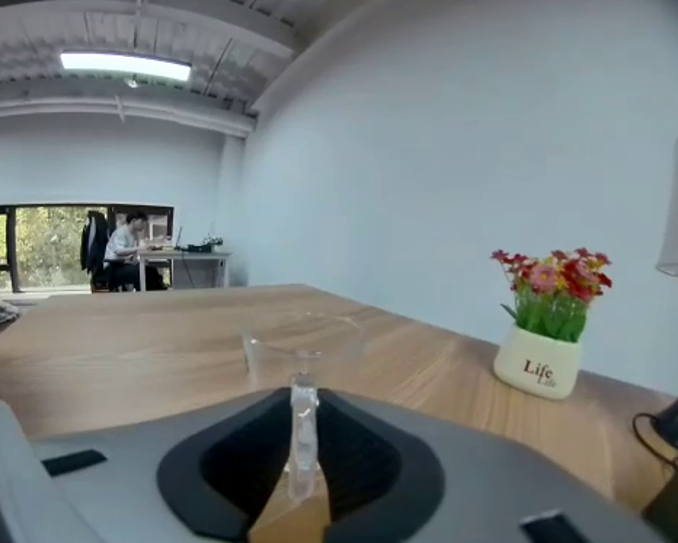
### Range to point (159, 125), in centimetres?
Roughly 200.9 cm.

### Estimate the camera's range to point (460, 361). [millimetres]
322 mm.

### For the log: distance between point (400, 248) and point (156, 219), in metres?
It comes to 3.078 m.

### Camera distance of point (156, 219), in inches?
It's 91.2 in away.

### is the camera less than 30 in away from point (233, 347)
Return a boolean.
True

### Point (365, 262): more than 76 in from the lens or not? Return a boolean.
False

